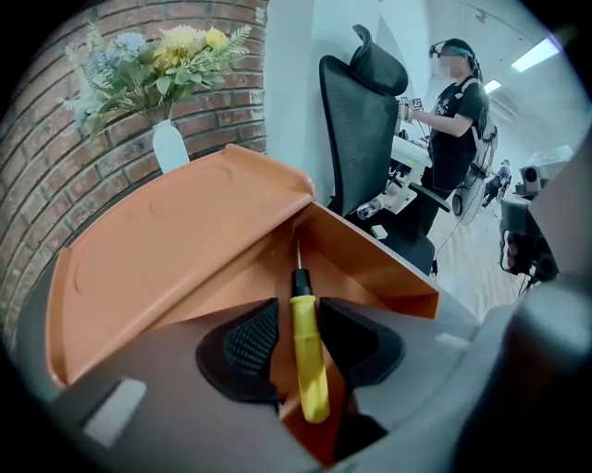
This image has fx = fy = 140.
Q: Distance of the yellow-handled screwdriver from the lens? Measure in centimetres. If something is missing from the image, reply 'n/a'.
A: 7.9
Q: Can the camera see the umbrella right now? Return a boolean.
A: false
